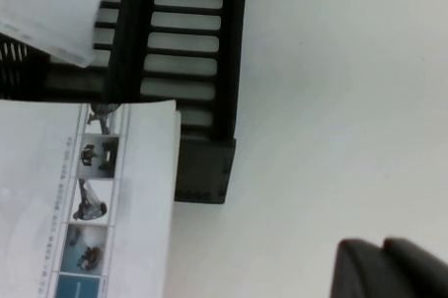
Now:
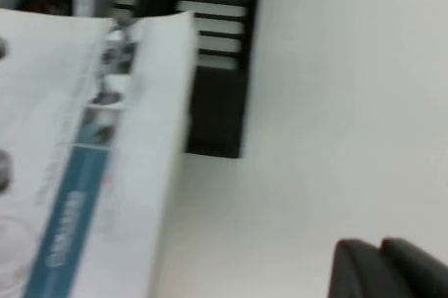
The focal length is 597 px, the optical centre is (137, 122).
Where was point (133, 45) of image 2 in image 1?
[114, 140]
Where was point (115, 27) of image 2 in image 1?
[93, 115]
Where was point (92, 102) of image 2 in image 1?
[75, 216]
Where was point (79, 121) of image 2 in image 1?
[63, 243]
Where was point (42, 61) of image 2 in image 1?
[17, 165]
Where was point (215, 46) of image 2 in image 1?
[197, 70]
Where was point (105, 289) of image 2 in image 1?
out of view
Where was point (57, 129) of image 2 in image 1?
[41, 255]
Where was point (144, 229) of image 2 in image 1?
out of view
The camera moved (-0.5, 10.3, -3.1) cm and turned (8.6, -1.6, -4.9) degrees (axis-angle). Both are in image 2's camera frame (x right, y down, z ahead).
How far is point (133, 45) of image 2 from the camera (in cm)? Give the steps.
Same point in image 1: (114, 140)
Lens distortion: small
Corrected for the turn = (114, 140) rotated by (-8.6, 1.6, 4.9) degrees = (125, 229)
Disparity in y = 229 - 45 = 184 px
Pixels from centre = 229 - 122 = 107 px
Depth = (focal length * move down - pixels from centre * move ahead) / disparity = (597 * 10.3 - 107 * (-3.1)) / 184 = (6149.1 - (-331.7)) / 184 = 6480.8 / 184 = 35.2 cm
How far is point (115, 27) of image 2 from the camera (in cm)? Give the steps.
Same point in image 1: (93, 115)
Lens distortion: small
Corrected for the turn = (93, 115) rotated by (-8.6, 1.6, 4.9) degrees = (106, 202)
Disparity in y = 202 - 27 = 175 px
Pixels from centre = 202 - 122 = 80 px
Depth = (focal length * move down - pixels from centre * move ahead) / disparity = (597 * 10.3 - 80 * (-3.1)) / 175 = (6149.1 - (-248)) / 175 = 6397.1 / 175 = 36.6 cm
